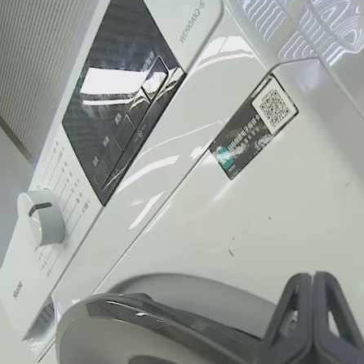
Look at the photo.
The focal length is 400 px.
Question: Point (260, 58): less than 0.1 meters from camera?
(a) Yes
(b) No
Answer: b

Question: Compute the norm of the vector from point (253, 26) to the QR sticker at (255, 126).
(a) 0.05 meters
(b) 0.04 meters
Answer: a

Question: How far is point (292, 190) from me, looking through this camera?
(a) 0.12 meters
(b) 0.23 meters
Answer: b

Question: how much further is point (132, 102) than point (275, 277) from the cam
(a) 0.12 meters
(b) 0.06 meters
Answer: b

Question: Say the depth of the QR sticker at (255, 126).
(a) 0.23 meters
(b) 0.12 meters
Answer: a

Question: Point (242, 107): less than 0.1 meters from camera?
(a) Yes
(b) No
Answer: b

Question: Kindly provide the distance between point (132, 102) and point (172, 140).
(a) 0.05 meters
(b) 0.02 meters
Answer: a

Question: What depth does the camera see point (253, 26) at?
(a) 0.22 meters
(b) 0.41 meters
Answer: a

